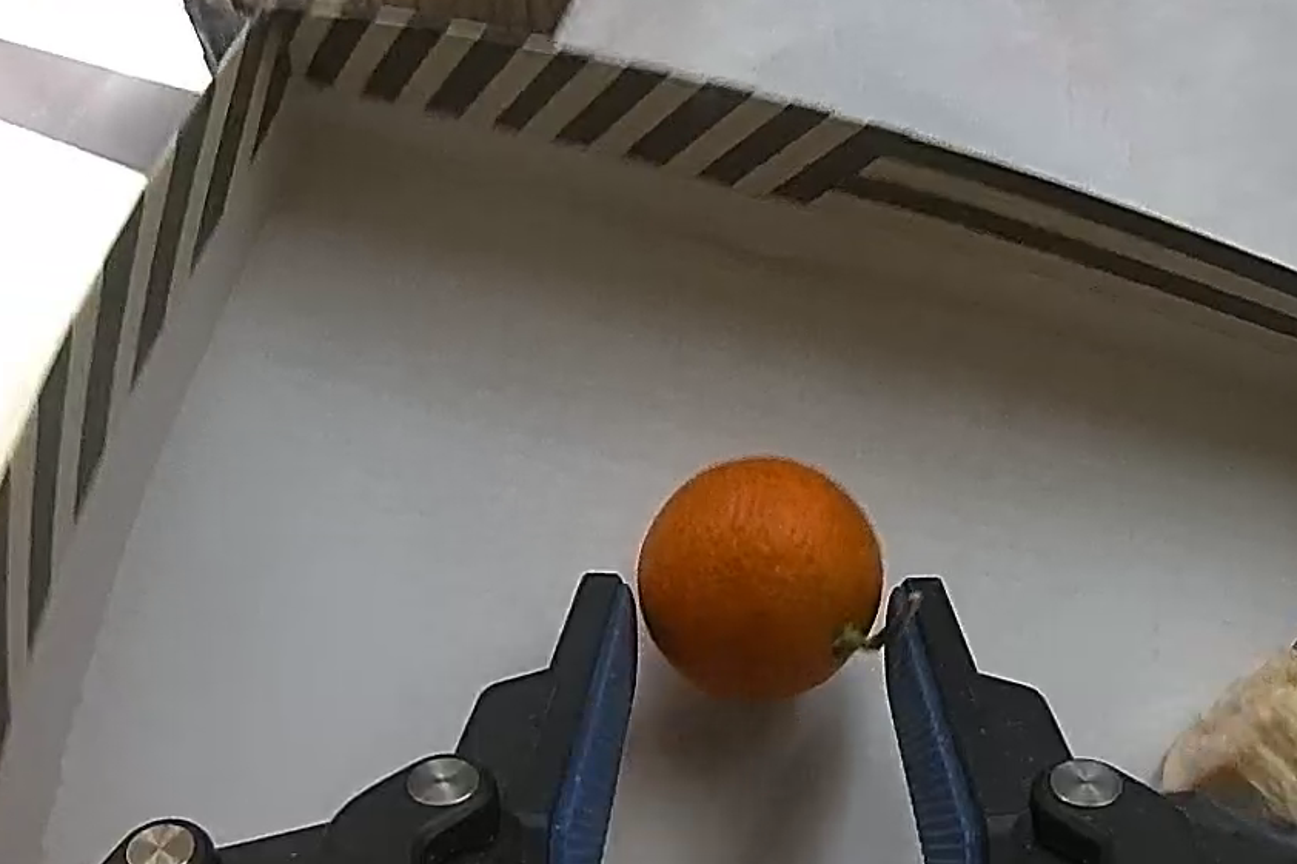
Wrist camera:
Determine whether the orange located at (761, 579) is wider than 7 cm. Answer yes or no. no
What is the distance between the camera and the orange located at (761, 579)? 10.8 cm
